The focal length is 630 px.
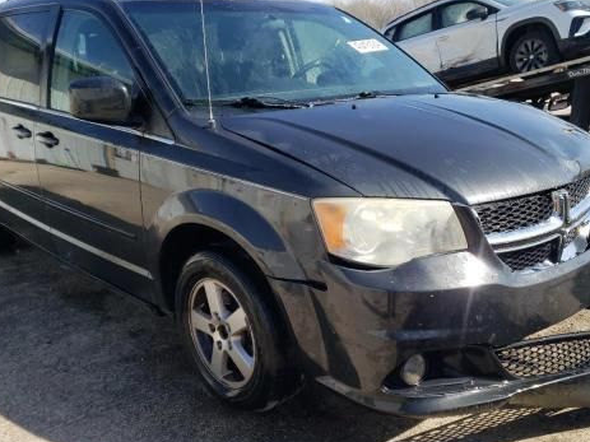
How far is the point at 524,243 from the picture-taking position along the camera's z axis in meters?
2.24

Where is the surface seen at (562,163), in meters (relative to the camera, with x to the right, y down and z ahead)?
(1.05, -0.22, 2.49)

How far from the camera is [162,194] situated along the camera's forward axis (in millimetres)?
2792

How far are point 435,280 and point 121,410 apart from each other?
1.62m

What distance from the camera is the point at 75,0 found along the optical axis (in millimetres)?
3524

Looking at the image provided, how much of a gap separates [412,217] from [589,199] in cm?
101

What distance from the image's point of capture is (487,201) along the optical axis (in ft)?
7.17

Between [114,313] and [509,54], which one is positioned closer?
[114,313]

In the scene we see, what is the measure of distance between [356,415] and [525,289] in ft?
3.19

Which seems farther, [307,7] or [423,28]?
[423,28]

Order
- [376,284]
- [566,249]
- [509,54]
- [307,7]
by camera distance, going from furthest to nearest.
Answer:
[509,54], [307,7], [566,249], [376,284]

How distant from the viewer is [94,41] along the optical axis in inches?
131

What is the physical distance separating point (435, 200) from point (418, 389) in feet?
2.11

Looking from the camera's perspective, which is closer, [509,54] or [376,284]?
[376,284]

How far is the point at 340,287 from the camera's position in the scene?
2.09 metres

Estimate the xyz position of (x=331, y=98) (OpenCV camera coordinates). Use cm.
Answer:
(18, -59, 307)

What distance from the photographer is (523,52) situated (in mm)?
10077

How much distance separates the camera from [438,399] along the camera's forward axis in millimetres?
2087

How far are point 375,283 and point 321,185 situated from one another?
39 cm

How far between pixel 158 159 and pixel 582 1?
28.0 ft

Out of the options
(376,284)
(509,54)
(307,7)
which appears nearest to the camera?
(376,284)

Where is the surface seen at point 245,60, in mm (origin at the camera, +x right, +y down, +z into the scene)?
(-246, -793, 3170)

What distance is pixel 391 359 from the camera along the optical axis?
207cm
